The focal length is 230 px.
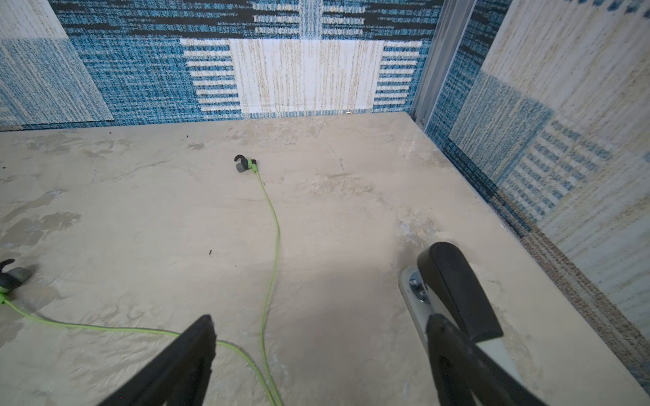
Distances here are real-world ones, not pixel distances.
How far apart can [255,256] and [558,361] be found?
10.55 inches

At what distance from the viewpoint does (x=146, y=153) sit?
0.324 m

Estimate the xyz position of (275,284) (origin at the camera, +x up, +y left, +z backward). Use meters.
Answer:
(-0.071, 0.042, -0.209)

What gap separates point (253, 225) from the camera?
9.93 inches

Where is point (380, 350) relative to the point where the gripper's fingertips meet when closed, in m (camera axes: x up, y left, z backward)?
(-0.059, -0.046, -0.085)

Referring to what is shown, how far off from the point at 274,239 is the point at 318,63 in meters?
0.313

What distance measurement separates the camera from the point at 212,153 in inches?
13.15

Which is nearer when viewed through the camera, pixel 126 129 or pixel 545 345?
pixel 545 345

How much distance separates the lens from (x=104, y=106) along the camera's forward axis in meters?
0.379

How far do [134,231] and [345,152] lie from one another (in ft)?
0.920

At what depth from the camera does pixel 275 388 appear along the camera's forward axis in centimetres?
16.0

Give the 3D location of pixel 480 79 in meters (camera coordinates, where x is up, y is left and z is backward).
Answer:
(0.169, -0.236, -0.338)

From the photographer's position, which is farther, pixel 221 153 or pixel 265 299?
pixel 221 153

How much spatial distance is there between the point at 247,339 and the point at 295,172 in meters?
0.197

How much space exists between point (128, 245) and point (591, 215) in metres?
0.470

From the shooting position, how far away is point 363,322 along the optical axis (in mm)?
193

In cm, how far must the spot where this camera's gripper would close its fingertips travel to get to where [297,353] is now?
10.1

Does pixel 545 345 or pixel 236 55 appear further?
pixel 236 55

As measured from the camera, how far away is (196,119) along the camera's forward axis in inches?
16.64

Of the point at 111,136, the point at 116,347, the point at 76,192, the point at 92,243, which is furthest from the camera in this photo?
the point at 111,136

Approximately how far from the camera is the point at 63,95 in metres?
0.358

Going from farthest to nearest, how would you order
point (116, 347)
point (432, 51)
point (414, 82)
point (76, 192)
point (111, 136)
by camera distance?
point (414, 82), point (432, 51), point (111, 136), point (76, 192), point (116, 347)

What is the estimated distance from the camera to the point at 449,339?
80mm

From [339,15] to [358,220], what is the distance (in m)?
0.316

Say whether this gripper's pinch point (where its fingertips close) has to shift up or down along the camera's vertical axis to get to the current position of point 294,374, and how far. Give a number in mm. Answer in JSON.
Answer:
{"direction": "down", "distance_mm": 67}

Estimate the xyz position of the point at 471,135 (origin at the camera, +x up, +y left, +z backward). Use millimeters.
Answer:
(98, -241, -364)

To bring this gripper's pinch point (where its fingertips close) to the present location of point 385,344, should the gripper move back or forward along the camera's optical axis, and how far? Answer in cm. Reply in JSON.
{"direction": "forward", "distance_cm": 8.8}
